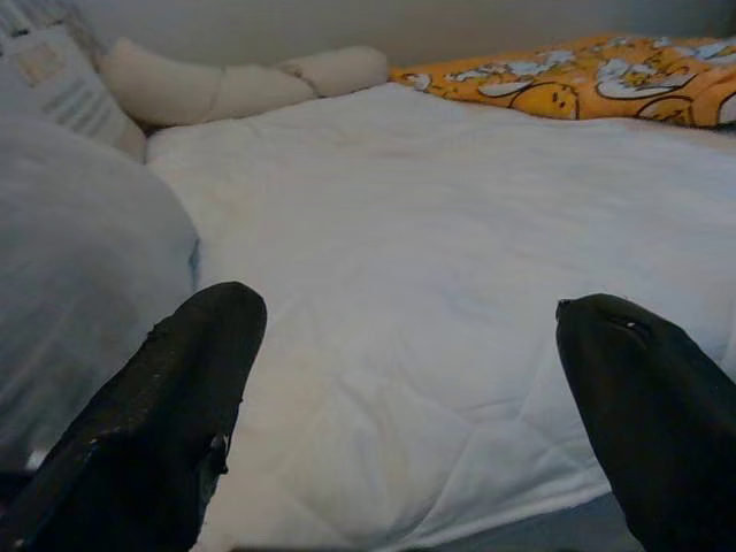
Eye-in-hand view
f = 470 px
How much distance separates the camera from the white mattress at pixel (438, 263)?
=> 20.6 inches.
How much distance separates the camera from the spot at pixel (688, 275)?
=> 18.5 inches.
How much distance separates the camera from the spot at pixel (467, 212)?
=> 24.6 inches.
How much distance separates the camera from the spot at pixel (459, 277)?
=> 19.6 inches.
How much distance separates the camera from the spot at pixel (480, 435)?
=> 14.4 inches.
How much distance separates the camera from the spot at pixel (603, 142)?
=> 31.2 inches.
